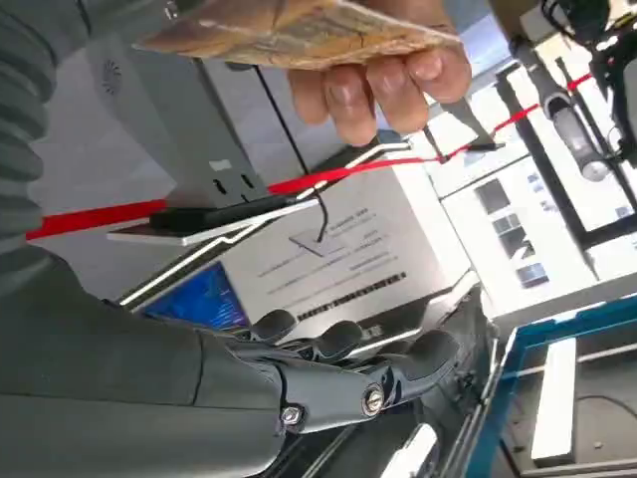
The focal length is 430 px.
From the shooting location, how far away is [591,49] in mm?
1547

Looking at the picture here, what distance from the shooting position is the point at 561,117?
5.174 feet

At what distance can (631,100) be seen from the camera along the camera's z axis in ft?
4.681

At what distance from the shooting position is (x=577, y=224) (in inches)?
190.58

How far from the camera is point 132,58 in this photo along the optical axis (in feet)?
3.703

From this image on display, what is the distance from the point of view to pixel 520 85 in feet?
16.425

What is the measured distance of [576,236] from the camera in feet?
15.895

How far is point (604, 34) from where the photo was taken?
1511mm

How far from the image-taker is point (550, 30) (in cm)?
187.7
